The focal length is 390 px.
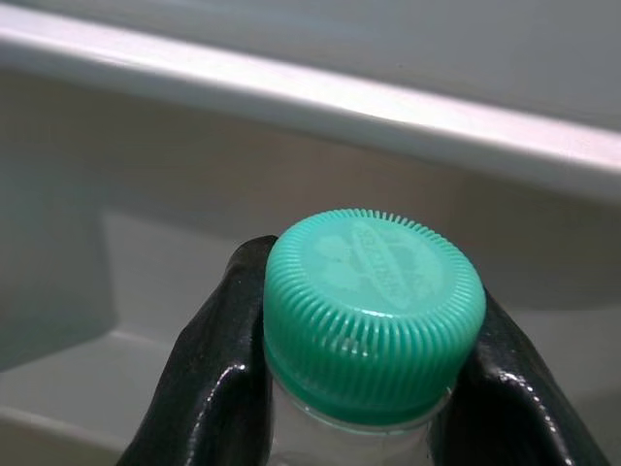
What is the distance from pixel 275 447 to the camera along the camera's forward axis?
0.07m

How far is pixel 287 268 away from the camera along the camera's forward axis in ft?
0.20

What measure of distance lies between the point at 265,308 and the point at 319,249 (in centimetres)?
1.3

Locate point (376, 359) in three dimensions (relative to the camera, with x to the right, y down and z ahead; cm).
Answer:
(0.9, 1.8, 5.3)

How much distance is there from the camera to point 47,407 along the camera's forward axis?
0.19 meters

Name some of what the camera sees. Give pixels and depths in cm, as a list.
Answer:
- teal cap (375, 291): 5.8 cm

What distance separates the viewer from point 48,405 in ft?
0.63

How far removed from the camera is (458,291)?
0.201 feet

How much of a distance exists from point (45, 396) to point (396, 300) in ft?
0.71

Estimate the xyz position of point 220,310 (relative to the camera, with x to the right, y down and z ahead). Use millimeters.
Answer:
(-15, 13, 64)

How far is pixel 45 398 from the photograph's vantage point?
19.5 cm

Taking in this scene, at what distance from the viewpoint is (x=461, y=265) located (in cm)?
6.7

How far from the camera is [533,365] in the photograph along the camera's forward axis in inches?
2.36

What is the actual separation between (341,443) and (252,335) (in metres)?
0.02
